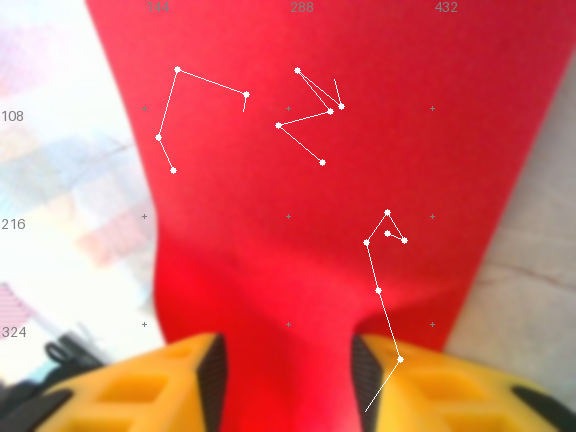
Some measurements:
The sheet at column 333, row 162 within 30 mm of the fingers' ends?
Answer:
Nope.
